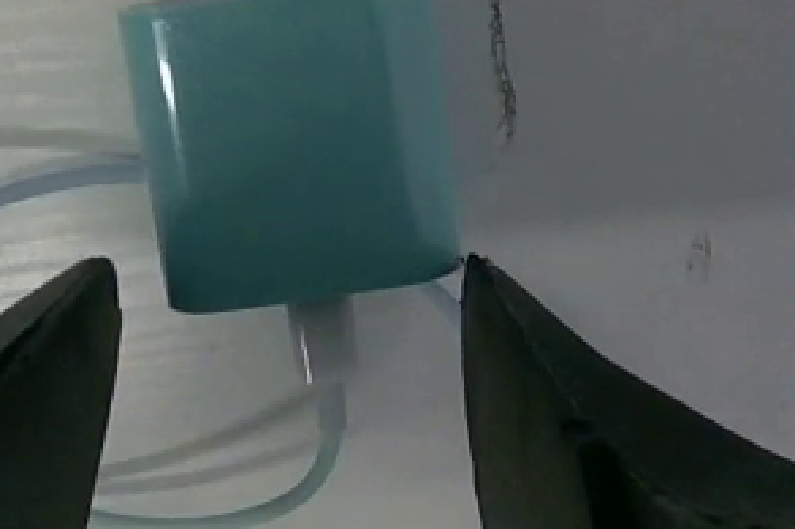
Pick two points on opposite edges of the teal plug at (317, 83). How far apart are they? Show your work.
Actual size: about 3.9 cm
Opposite edges: (137, 109), (438, 66)
Size in pixels = sqrt((438 - 137)^2 + (109 - 66)^2) = 304 px
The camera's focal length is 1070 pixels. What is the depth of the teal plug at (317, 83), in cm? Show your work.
Distance = focal length * actual size / size in pixels = 1070 * 3.9 / 304 = 13.7 cm
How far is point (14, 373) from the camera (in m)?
0.103
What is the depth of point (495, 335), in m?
0.118
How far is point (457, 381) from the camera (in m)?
0.181
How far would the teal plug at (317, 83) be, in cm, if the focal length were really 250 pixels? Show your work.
Distance = focal length * actual size / size in pixels = 250 * 3.9 / 304 = 3.2 cm
